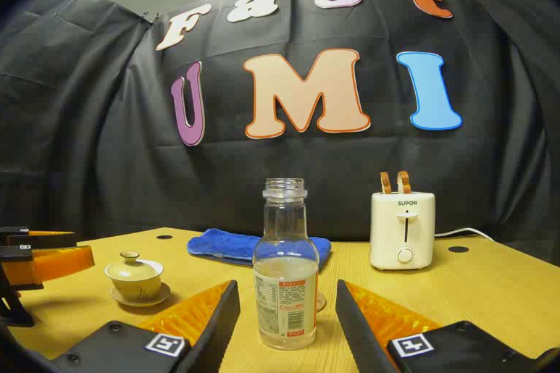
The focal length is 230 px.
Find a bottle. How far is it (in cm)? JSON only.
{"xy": [285, 272], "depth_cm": 17.5}
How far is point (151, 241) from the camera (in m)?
0.608
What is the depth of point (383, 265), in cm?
39.6
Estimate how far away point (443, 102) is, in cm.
52.7
